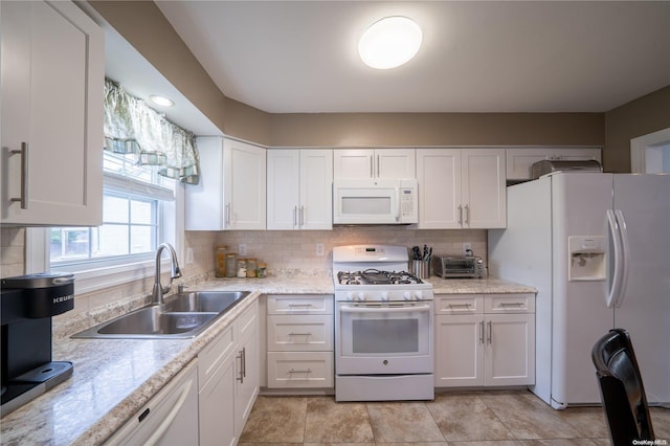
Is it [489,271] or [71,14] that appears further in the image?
[489,271]

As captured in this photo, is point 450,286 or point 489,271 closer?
point 450,286

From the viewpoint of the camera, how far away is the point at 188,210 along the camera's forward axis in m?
2.21

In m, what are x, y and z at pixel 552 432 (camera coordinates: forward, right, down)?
(1.74, 1.44, 1.39)

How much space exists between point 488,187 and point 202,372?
8.53 feet

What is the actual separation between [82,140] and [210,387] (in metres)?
1.15

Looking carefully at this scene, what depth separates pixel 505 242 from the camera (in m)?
2.48

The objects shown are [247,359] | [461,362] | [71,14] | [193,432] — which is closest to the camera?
[71,14]

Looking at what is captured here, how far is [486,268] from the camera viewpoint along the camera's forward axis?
8.99ft

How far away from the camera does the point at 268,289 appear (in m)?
2.10

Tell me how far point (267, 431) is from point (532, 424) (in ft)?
5.94

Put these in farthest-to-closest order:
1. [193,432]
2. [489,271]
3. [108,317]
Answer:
1. [489,271]
2. [108,317]
3. [193,432]

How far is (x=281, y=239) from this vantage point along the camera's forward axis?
2.72 m

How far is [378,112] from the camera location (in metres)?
2.45

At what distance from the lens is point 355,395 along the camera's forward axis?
79.3 inches

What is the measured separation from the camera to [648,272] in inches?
73.3

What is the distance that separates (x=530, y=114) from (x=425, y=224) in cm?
141

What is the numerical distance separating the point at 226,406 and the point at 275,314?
2.39 ft

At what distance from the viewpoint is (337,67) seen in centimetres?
179

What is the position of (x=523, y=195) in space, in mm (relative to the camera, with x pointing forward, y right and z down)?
(2230, 1603, -235)

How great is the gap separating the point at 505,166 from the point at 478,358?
5.61 ft

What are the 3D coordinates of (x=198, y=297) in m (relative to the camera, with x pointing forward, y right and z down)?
(1.95, -1.01, 0.56)
